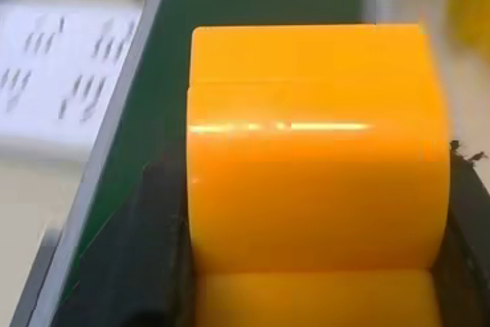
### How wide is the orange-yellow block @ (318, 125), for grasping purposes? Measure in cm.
Somewhere near 3.3 centimeters.

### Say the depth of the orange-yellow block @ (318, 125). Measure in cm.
I'd estimate 6.6 centimeters.

